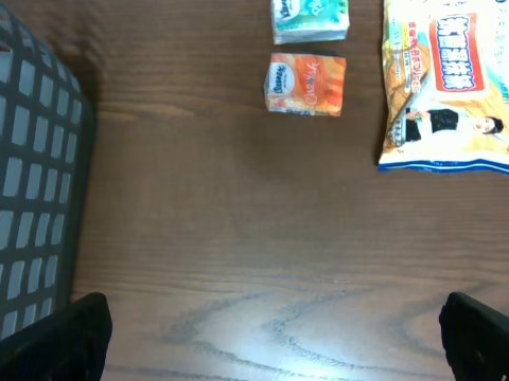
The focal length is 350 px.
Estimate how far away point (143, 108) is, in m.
0.358
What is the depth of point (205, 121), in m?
0.353
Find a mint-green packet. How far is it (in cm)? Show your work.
Pixel: (308, 20)
Endpoints: (273, 22), (349, 22)
Span in the image = 349 − 273 = 76 px
Physical span ≈ 7.3 cm
Depth = focal length × physical span ÷ span in the image = 350 × 7.3 ÷ 76 = 33.6 cm
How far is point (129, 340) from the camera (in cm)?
33.1
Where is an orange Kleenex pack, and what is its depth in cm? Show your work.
Pixel: (305, 75)
Endpoints: (266, 81), (343, 87)
Span in the image = √((343 − 266)² + (87 − 81)²) = 77 px
Physical span ≈ 7.3 cm
Depth = focal length × physical span ÷ span in the image = 350 × 7.3 ÷ 77 = 33.2 cm
